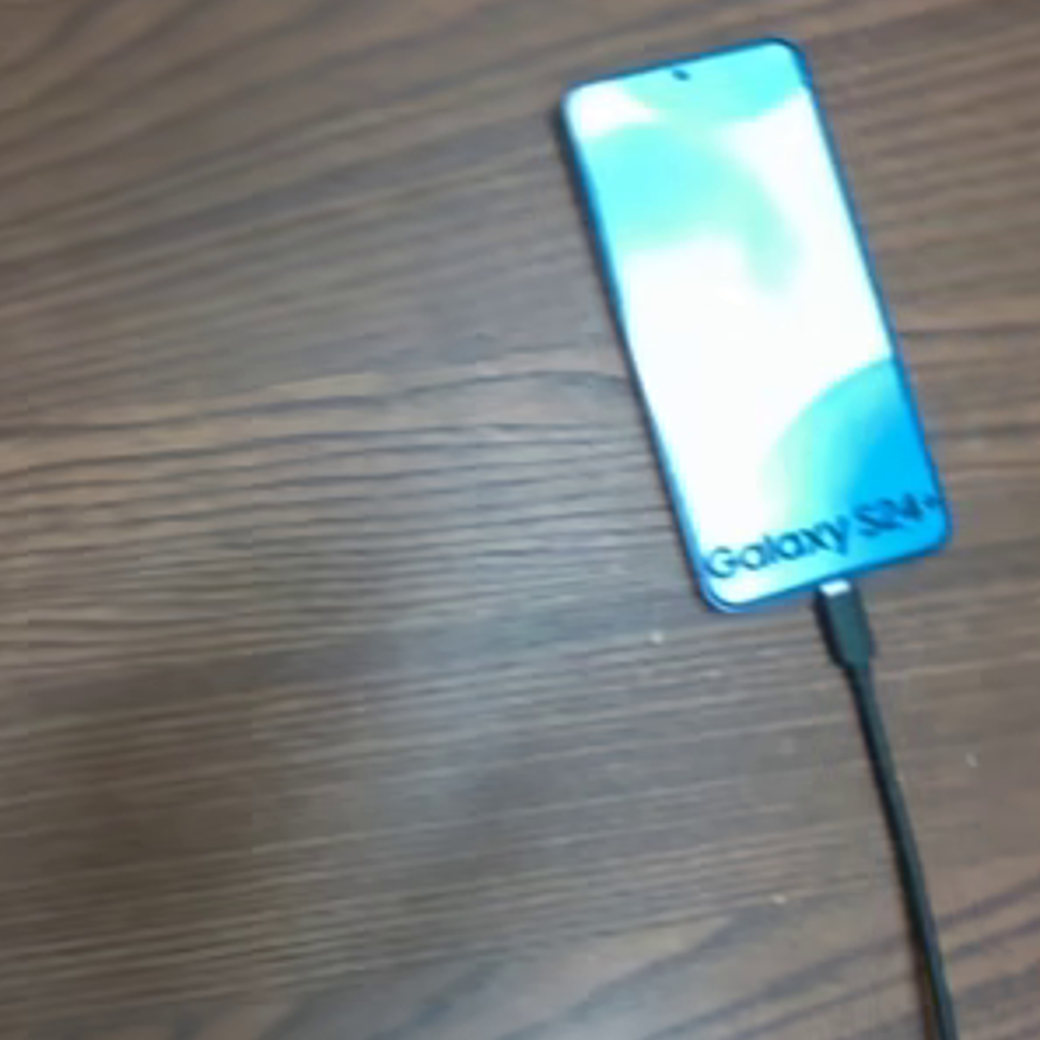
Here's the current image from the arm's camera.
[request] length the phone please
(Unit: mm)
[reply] 155
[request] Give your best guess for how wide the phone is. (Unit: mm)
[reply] 74
